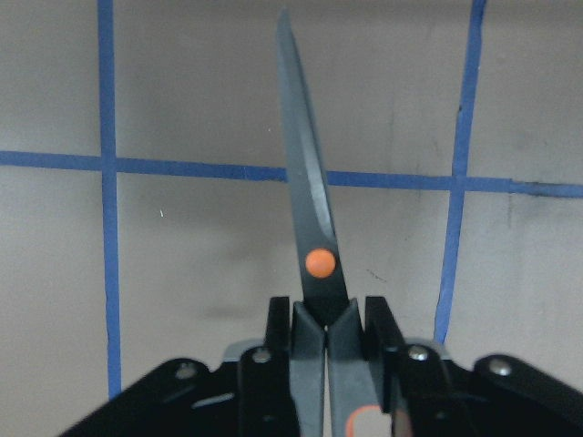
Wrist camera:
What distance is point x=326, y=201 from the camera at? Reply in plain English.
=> The distance between the lens and point x=326, y=201 is 0.143 meters.
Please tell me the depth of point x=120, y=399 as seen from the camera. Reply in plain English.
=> The depth of point x=120, y=399 is 0.093 meters.
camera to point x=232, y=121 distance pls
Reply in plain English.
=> The picture puts point x=232, y=121 at a depth of 0.293 meters.
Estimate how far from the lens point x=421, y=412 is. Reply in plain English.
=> Point x=421, y=412 sits 0.086 meters from the camera.
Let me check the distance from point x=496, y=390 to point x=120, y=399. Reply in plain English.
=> Going straight from point x=496, y=390 to point x=120, y=399 covers 0.087 meters.
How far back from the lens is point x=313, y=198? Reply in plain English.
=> Point x=313, y=198 appears at a camera distance of 0.142 meters.
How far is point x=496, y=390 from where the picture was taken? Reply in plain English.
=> The distance from the camera to point x=496, y=390 comes out to 0.100 meters.
